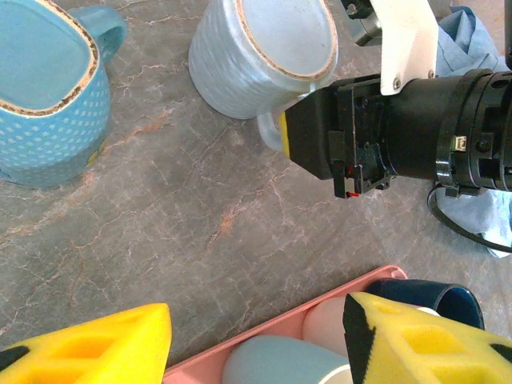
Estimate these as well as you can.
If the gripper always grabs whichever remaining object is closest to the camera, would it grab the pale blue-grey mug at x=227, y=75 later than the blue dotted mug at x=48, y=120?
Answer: Yes.
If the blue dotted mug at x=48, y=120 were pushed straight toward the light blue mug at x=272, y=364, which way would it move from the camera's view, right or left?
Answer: Right.
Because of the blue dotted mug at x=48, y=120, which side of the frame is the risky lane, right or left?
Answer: Left.
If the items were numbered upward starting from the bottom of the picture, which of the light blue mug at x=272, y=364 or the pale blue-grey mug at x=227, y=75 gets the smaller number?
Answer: The light blue mug.
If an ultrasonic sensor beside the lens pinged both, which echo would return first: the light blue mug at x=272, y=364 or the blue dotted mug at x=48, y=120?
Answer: The blue dotted mug.
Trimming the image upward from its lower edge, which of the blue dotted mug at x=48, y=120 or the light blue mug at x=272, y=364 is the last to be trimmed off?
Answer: The blue dotted mug.
